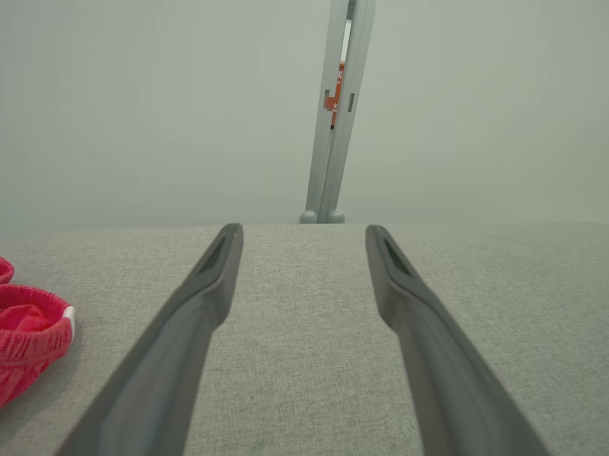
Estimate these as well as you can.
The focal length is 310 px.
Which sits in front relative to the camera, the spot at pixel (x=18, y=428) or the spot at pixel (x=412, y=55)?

spot at pixel (x=18, y=428)

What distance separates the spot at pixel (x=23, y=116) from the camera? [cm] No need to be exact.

50

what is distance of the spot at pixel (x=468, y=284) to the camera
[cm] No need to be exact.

31

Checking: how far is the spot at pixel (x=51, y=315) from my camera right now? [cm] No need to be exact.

21

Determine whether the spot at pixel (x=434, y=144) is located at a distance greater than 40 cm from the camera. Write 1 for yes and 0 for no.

1

